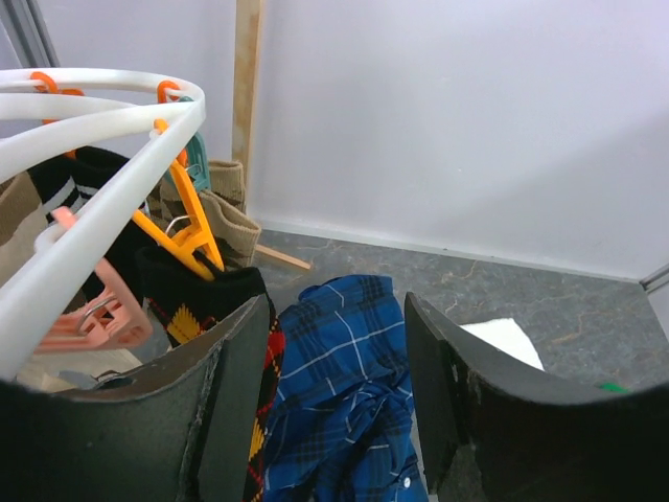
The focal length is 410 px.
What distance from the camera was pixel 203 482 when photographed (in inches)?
3.07

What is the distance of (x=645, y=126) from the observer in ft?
1.981

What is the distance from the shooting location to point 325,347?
532mm

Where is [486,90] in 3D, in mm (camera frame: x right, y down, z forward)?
(202, -224, 561)

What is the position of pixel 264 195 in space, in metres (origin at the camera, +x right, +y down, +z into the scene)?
(-0.135, -0.103, 0.733)

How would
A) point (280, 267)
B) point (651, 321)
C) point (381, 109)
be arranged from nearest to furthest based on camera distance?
point (381, 109) → point (280, 267) → point (651, 321)

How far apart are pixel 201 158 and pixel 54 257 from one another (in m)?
0.153

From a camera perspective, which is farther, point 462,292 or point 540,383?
point 462,292

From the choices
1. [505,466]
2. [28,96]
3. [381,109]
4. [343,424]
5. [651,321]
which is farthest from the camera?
[651,321]

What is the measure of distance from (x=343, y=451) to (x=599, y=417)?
51.5cm

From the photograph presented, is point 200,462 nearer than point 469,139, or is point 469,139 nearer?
point 200,462

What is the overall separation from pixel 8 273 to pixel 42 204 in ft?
0.148

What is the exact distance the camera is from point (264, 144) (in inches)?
25.26

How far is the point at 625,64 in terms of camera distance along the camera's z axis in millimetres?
528

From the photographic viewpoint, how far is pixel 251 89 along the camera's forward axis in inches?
18.11

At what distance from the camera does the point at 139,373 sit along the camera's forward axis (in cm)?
8.0

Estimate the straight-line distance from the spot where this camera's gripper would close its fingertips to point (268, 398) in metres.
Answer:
0.100

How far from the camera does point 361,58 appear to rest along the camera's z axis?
52.6cm

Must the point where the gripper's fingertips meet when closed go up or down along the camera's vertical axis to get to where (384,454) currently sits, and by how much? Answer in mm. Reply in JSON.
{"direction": "down", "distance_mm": 218}

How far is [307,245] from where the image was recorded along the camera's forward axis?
2.526ft

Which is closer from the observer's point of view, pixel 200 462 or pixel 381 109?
pixel 200 462

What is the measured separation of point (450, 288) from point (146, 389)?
766mm

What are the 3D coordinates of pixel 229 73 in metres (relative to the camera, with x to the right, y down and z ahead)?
(-0.148, -0.239, 0.544)

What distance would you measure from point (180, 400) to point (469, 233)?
80.5 cm

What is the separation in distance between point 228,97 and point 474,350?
22.48 inches

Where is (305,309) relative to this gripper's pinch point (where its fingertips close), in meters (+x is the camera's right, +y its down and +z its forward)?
(-0.044, 0.056, 0.397)

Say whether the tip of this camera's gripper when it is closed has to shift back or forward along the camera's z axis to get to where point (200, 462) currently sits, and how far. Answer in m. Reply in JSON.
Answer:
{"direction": "back", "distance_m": 0.074}
